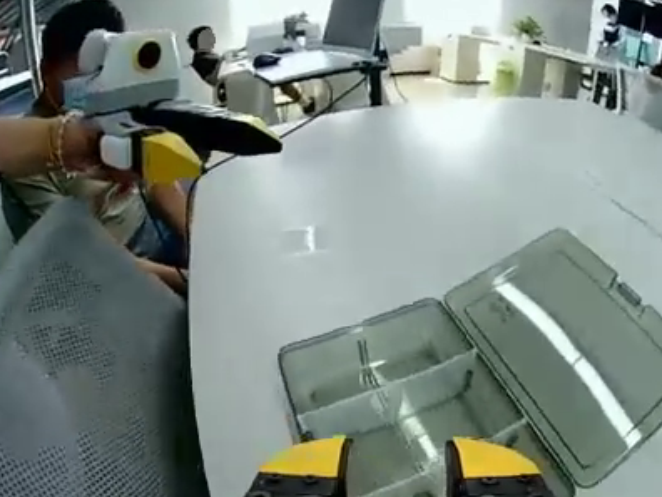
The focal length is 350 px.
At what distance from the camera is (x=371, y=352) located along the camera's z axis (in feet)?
0.799

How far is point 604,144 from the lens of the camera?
58.2cm

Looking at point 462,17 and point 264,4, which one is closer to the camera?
point 264,4

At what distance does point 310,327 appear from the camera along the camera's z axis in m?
0.290

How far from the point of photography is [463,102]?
81.2cm

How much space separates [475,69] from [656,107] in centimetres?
326.4

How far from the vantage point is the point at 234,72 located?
1998 millimetres

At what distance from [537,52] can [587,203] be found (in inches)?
155.70

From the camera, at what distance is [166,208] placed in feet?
3.058

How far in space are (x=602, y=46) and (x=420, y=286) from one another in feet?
15.138

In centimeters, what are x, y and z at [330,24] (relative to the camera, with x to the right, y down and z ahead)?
(-3.0, -69.4, 93.4)

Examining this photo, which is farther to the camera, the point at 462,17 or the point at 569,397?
the point at 462,17

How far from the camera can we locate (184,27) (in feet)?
11.390

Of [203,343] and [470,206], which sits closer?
[203,343]

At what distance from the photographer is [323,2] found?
3.615 metres

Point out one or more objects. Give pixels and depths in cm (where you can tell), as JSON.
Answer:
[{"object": "clear plastic box", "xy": [363, 379]}, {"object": "laptop", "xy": [350, 10], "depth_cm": 80.9}, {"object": "white table", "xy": [376, 194], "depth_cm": 45.2}]

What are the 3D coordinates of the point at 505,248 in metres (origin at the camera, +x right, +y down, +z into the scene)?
(0.182, -0.003, 0.338)

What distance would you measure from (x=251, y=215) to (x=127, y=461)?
32.9 cm
